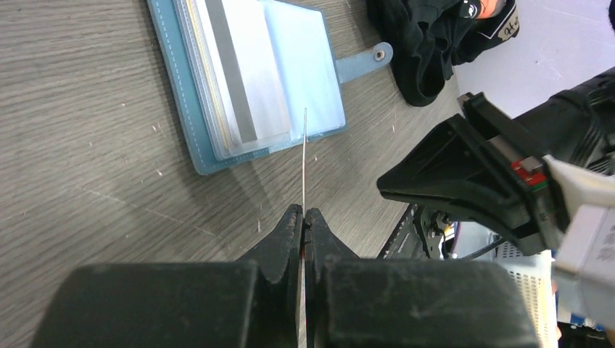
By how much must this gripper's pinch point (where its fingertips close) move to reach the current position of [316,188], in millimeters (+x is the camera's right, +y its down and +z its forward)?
(10, -8, 102)

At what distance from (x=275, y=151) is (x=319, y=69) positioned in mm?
81

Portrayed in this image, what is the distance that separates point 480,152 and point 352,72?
133mm

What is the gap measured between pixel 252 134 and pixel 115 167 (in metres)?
0.073

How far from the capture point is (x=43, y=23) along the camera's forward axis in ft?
0.405

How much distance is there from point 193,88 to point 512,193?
18.1cm

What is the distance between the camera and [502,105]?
64.0 centimetres

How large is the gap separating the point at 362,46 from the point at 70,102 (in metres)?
0.276

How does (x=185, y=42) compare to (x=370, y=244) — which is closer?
(x=185, y=42)

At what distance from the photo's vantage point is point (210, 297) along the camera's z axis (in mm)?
32

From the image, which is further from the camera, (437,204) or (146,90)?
(437,204)

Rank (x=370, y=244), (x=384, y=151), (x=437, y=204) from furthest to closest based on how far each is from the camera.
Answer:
(x=384, y=151)
(x=370, y=244)
(x=437, y=204)

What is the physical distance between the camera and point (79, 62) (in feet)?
0.432

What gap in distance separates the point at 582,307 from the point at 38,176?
231 mm

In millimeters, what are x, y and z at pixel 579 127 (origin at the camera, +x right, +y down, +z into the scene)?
(157, -28, 178)

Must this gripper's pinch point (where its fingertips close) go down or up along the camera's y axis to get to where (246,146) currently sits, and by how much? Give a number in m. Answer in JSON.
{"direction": "up", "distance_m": 0.035}

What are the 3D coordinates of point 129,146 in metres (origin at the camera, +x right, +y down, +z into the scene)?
(-0.083, -0.014, 0.145)

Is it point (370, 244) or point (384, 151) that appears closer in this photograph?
point (370, 244)

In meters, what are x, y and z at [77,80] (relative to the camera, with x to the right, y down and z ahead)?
(-0.097, -0.040, 0.131)

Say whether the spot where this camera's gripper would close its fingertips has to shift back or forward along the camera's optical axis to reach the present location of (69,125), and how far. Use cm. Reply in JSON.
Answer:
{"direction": "back", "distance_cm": 2.2}

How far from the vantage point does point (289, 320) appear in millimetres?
63

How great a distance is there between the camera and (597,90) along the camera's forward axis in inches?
7.11

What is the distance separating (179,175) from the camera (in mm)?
163

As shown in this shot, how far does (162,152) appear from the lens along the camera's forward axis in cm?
15.7

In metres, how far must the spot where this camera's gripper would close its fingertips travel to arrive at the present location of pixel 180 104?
0.081

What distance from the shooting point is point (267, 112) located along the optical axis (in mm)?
196

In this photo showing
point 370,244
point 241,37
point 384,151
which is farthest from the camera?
point 384,151
